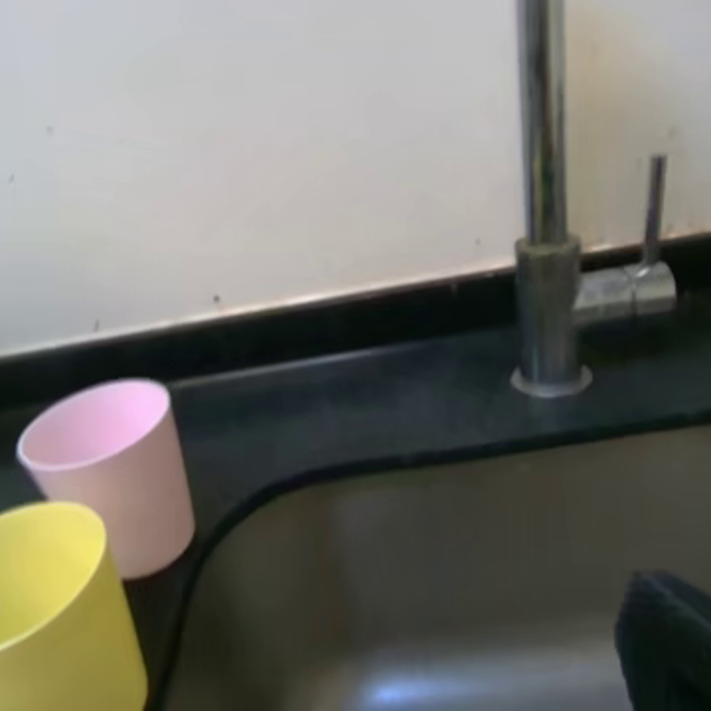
Work out how far the yellow cup at column 60, row 662 is from the camera's viewpoint. (in inches) Answer in a sentence.
The depth is 8.1 inches.
Work out how far the tap is from the camera's viewpoint. (in inches) Answer in a sentence.
The depth is 15.0 inches.
Work out how far the pink cup at column 74, row 443 is from the camera's viewpoint. (in inches) Answer in a sentence.
The depth is 13.0 inches.
Does the pink cup at column 74, row 443 appear on the right-hand side relative to the gripper?
no
What is the two-direction offset between the gripper axis and the yellow cup at column 60, row 662? (in inches) Answer in a sentence.
Move 3.1 inches left and 4.2 inches down to align with the yellow cup at column 60, row 662.
Relative to the hand, does the tap fall on the left or right? Tell me briefly.
Looks like right.
